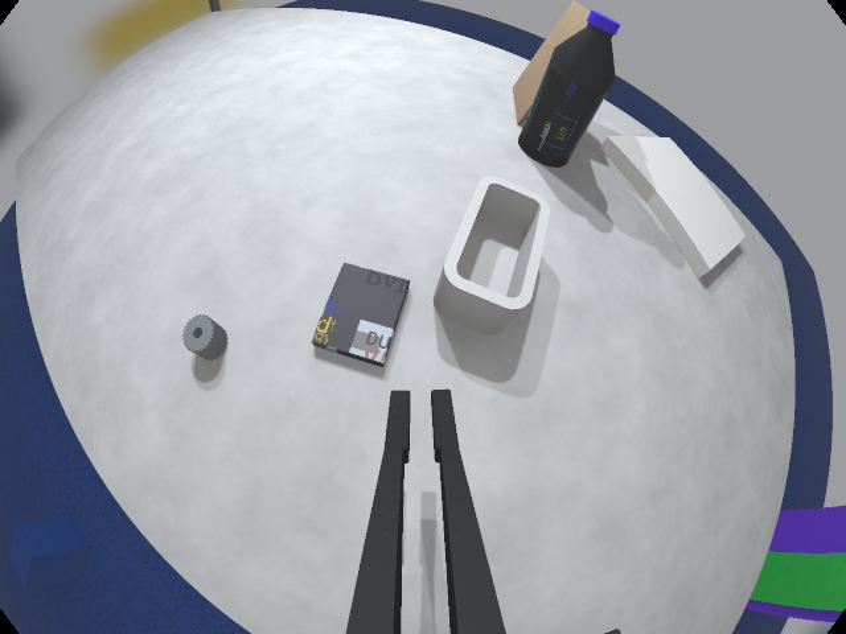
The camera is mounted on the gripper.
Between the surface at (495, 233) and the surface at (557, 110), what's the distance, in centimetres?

15.4

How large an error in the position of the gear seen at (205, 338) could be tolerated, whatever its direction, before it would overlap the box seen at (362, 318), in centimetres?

7.0

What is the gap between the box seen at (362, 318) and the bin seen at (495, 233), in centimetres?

2.0

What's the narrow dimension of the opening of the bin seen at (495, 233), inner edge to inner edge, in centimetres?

4.4

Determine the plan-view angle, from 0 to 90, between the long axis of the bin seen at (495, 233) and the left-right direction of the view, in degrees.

69

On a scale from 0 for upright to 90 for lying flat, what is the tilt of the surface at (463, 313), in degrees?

0

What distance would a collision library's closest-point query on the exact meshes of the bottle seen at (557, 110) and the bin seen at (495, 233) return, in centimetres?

11.6

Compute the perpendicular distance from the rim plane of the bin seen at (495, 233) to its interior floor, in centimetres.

4.1

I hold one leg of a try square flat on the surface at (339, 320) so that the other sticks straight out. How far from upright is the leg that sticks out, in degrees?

0

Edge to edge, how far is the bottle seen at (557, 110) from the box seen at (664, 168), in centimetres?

7.7

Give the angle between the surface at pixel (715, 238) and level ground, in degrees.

0

